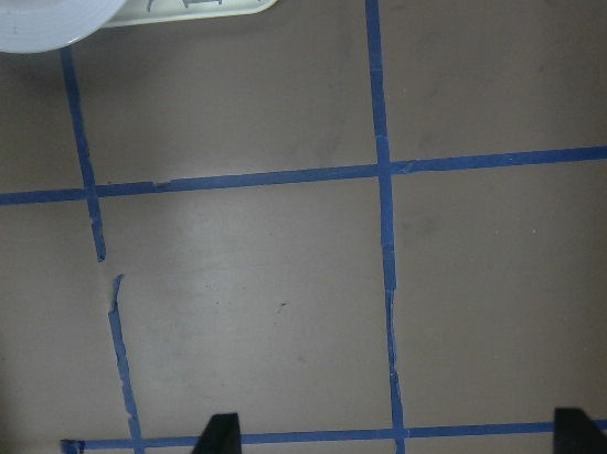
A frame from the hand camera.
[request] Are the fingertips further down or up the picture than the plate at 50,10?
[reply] down
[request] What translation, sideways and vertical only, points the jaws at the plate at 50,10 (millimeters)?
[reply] left 238 / up 205
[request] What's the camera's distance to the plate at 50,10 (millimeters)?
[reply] 373
